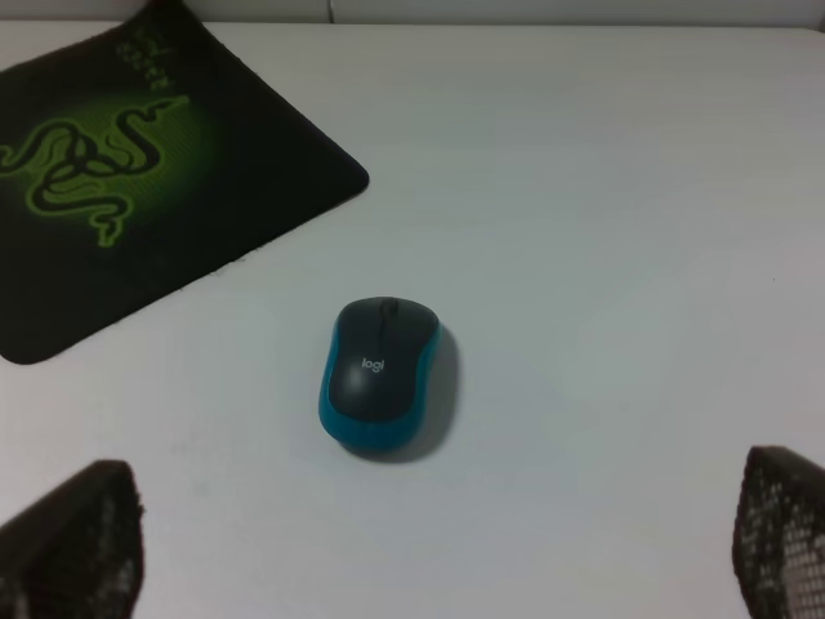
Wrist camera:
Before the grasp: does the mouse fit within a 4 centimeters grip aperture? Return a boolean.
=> false
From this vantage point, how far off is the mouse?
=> about 40.3 centimeters
